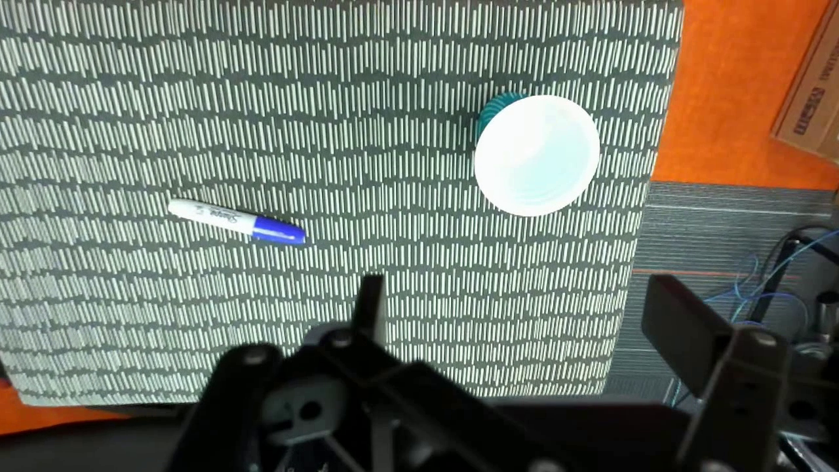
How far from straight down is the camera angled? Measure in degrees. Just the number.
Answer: 27
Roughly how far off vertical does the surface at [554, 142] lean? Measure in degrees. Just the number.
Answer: 87
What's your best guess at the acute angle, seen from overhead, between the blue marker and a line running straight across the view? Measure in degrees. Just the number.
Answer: 20
